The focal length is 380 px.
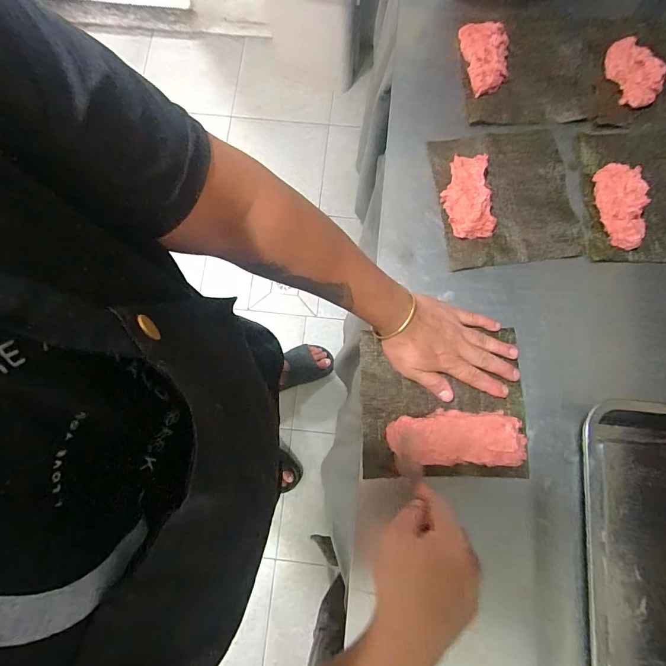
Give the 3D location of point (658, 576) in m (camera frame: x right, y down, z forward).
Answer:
(0.376, 0.282, 0.438)

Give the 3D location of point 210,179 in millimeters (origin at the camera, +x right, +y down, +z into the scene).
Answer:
(-86, -108, 266)

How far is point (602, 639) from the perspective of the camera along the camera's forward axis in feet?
1.387

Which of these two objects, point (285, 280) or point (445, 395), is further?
point (445, 395)

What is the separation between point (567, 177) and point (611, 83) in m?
0.175

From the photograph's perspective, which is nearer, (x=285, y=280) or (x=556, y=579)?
(x=285, y=280)

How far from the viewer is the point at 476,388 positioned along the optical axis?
0.476m

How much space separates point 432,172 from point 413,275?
161mm

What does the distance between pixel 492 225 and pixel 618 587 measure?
1.499ft

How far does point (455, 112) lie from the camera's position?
22.38 inches

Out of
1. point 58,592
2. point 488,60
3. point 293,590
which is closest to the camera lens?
point 58,592

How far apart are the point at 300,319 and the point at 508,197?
2.937 ft

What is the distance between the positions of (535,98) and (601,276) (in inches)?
11.43

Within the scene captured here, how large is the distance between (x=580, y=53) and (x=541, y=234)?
326mm

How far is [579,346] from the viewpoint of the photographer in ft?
1.600

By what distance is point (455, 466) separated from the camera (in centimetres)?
46.6

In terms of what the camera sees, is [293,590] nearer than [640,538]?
No

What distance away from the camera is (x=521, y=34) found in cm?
58.6

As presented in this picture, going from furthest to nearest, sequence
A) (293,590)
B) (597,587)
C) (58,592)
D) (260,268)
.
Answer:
1. (293,590)
2. (597,587)
3. (260,268)
4. (58,592)

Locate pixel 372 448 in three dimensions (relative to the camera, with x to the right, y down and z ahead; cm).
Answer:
(4.9, 14.3, 46.9)

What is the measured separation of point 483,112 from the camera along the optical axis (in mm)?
561

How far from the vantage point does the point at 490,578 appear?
46.3 cm

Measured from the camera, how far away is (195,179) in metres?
0.249
